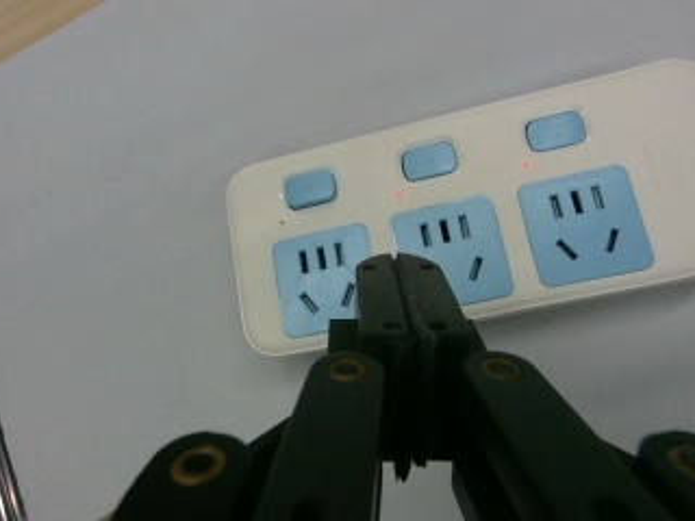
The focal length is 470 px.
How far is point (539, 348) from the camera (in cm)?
17.0
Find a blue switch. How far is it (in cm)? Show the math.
Position in the image: (557, 131)
Edge pixels: (526, 138), (583, 125)
Size in pixels = √((583 - 526)² + (138 - 125)²) = 58 px
Actual size ≈ 1.8 cm
Depth = focal length × actual size / size in pixels = 470 × 1.8 / 58 = 14.6 cm
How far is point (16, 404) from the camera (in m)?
0.21
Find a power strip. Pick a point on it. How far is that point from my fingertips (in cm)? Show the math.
Where the fingertips would meet: pixel (396, 292), depth ≈ 11.4 cm
Power strip: pixel (567, 189), depth ≈ 14.9 cm
Ahead = object depth - fingertip depth = 14.9 - 11.4 = 3.5 cm
Right of the fingertips ≈ 5.7 cm
Down from the fingertips ≈ -3.0 cm
Straight-line distance = √(ahead² + right² + down²) = √(3.5² + 5.7² + (-3.0)²) = 7.3 cm
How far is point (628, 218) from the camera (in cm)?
14.4
